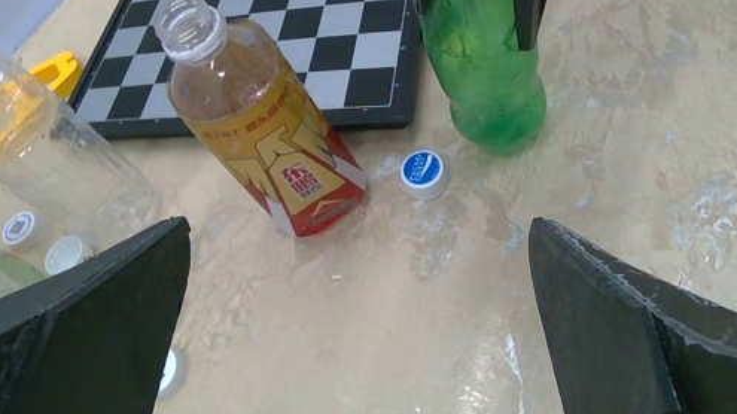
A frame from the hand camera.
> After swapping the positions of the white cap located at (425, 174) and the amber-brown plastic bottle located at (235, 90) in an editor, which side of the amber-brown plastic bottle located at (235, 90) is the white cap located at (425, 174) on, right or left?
left
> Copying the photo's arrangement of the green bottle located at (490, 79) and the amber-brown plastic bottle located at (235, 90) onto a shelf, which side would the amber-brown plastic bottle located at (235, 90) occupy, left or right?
left
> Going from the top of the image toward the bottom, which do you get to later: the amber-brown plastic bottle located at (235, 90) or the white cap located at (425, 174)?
the white cap
